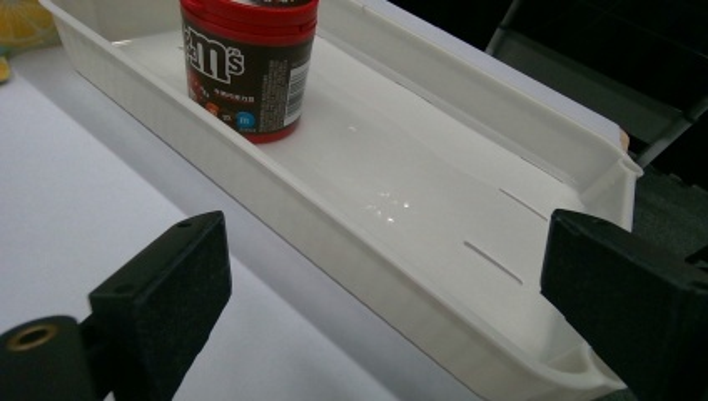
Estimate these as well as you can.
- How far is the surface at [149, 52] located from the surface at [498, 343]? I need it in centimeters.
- 26.5 cm
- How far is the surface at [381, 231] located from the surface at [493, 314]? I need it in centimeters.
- 6.7 cm
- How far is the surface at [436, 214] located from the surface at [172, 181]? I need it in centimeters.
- 14.1 cm
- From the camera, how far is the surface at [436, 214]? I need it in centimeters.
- 20.9 cm
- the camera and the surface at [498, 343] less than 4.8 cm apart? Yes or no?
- no
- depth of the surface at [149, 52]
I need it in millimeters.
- 241 mm
